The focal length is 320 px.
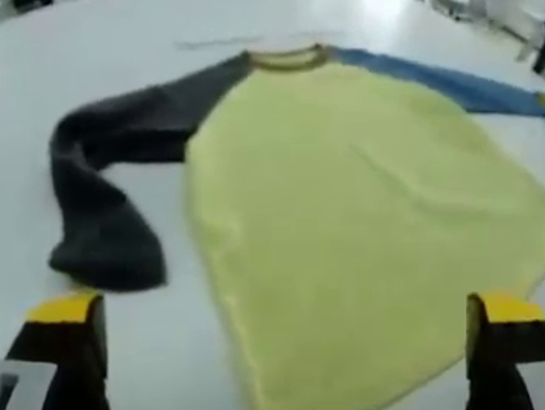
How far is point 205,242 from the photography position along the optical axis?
0.765 ft

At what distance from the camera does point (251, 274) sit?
0.218 meters

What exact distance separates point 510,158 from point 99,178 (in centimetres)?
43.1

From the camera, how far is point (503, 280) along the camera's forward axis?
212mm

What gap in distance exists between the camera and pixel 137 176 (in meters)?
0.271

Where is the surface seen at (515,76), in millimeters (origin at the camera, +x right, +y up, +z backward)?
(494, 243, -479)

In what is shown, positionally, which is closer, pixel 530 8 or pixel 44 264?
pixel 44 264

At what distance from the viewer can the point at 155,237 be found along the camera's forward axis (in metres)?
0.227

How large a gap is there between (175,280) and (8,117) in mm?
362

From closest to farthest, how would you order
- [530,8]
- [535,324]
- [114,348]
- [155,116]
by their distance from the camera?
1. [535,324]
2. [114,348]
3. [155,116]
4. [530,8]

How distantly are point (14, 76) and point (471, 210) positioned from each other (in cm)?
69.5

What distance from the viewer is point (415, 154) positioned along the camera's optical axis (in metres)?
0.302

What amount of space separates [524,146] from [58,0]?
7.838ft

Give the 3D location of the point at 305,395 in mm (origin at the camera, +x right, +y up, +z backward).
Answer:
(18, -113, -166)

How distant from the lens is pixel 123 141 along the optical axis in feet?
0.914

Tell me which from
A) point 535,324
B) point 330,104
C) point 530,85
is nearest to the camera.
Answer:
point 535,324

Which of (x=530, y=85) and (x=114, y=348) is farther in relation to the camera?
(x=530, y=85)

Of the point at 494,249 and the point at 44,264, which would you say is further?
the point at 494,249

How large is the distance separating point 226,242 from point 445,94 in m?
0.362

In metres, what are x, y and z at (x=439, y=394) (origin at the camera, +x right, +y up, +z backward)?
(0.104, -0.126, -0.162)

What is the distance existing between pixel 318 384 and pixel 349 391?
20mm

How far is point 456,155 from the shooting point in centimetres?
30.4

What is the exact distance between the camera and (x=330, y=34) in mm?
504
